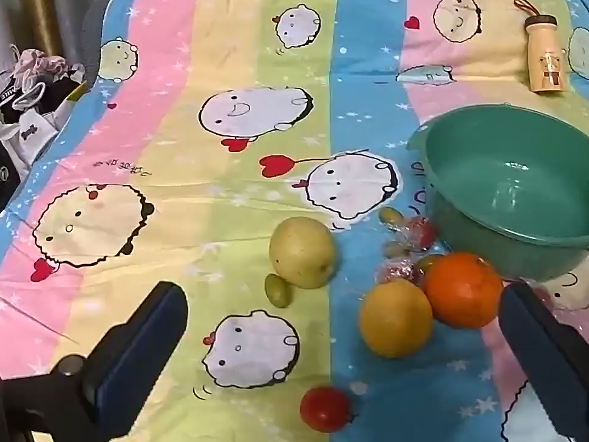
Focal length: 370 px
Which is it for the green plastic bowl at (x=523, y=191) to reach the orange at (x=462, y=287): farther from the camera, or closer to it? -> Closer
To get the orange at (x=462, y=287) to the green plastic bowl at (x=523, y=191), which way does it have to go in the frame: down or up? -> Up
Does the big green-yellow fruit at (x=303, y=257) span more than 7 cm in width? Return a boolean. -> False
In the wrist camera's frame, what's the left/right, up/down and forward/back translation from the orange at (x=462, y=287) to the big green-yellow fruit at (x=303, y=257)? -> 11.4 cm left, then 1.5 cm up, then 3.6 cm forward
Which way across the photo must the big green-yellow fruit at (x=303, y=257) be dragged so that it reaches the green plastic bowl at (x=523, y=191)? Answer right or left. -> Right
